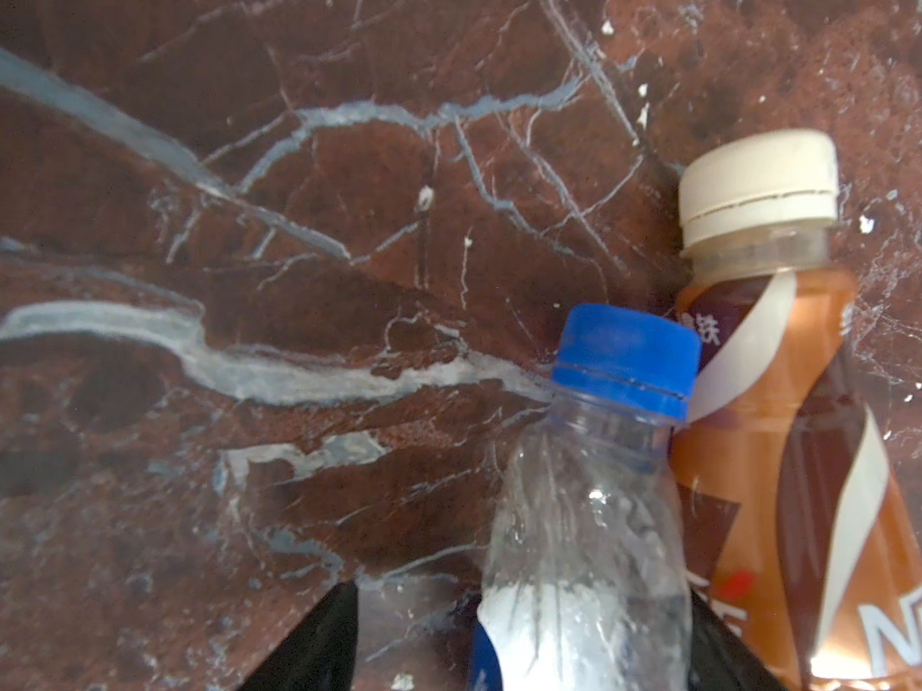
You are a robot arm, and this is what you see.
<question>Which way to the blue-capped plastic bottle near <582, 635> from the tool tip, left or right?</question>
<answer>To center on the blue-capped plastic bottle near <582, 635>, the arm must translate right.</answer>
